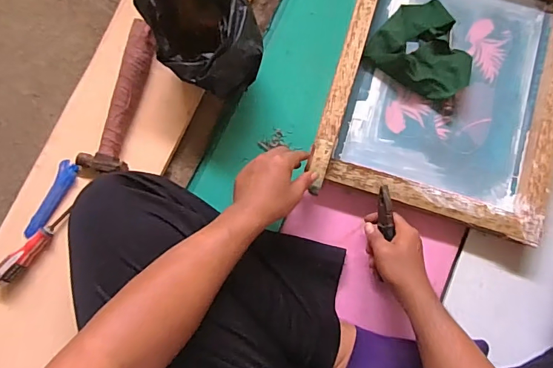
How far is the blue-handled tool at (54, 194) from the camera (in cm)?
69.0
